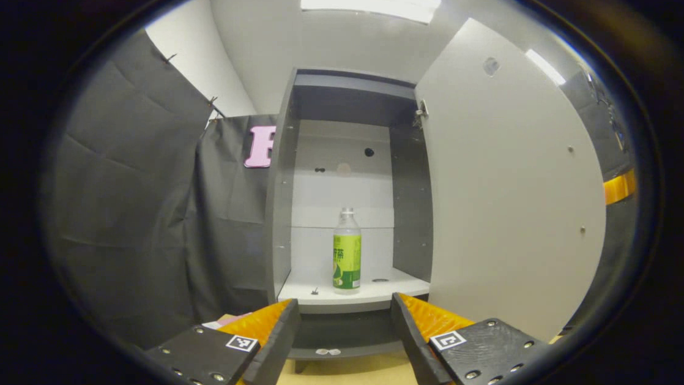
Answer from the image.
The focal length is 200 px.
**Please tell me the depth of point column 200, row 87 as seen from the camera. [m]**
1.300m.

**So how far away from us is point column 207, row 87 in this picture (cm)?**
142.0cm.

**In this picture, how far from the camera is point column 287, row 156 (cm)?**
49.0cm.

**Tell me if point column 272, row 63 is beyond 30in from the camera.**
Yep.

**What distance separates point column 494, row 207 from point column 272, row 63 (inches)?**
111.1in.

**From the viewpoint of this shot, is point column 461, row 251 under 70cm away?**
Yep.

